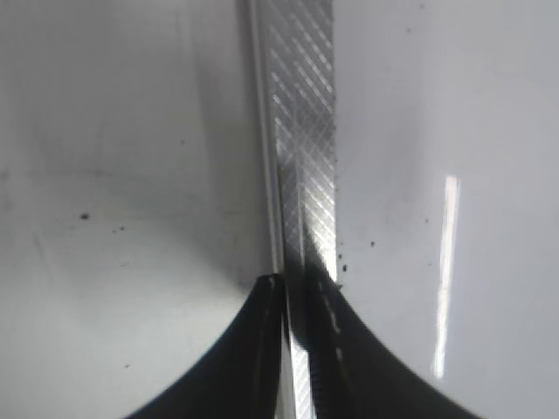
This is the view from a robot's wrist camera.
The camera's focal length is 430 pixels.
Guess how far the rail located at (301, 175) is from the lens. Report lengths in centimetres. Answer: 10.6 centimetres.
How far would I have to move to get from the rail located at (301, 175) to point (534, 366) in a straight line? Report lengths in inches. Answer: 4.6 inches.
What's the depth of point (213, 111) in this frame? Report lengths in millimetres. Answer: 101 millimetres.
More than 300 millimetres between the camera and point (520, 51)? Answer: No.
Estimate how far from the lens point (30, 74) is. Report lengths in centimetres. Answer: 9.2 centimetres.
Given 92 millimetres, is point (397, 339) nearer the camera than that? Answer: No.
